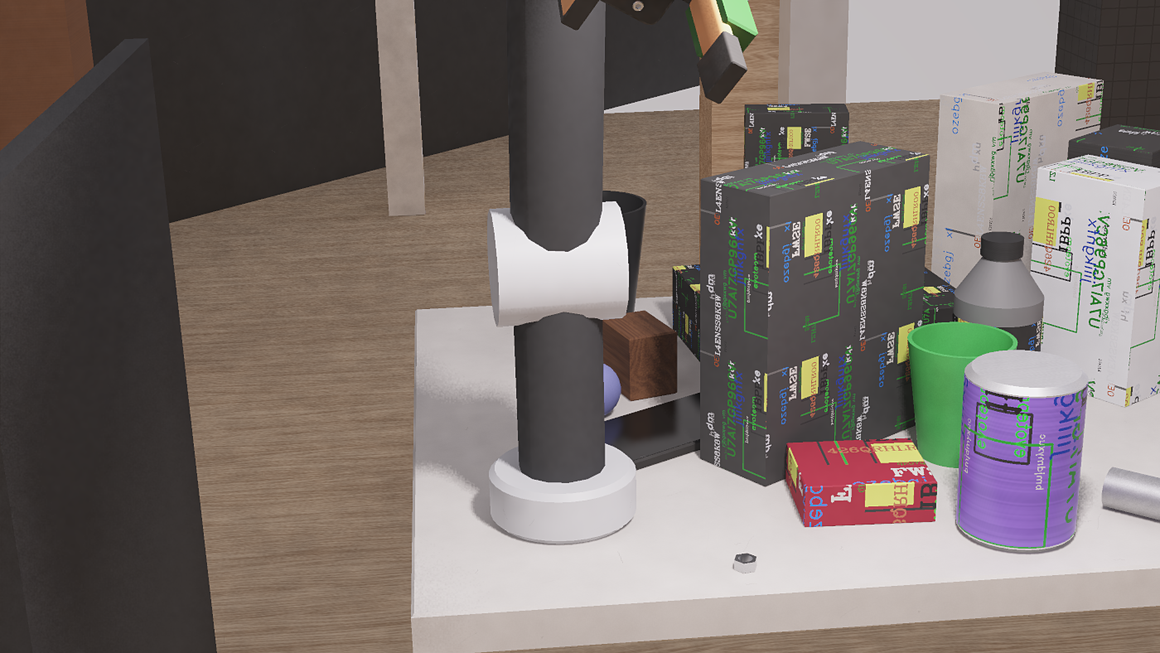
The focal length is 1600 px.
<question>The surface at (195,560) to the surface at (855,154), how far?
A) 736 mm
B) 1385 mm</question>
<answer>A) 736 mm</answer>
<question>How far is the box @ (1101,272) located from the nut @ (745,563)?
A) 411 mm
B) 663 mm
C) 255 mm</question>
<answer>A) 411 mm</answer>
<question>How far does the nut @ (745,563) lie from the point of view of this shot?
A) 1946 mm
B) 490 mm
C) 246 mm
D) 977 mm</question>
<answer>D) 977 mm</answer>
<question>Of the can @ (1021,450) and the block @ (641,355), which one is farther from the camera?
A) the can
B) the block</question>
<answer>B) the block</answer>
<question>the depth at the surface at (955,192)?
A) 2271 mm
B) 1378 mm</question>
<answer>B) 1378 mm</answer>
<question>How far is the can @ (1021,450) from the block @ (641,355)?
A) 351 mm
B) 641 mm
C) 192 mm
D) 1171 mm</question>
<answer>A) 351 mm</answer>
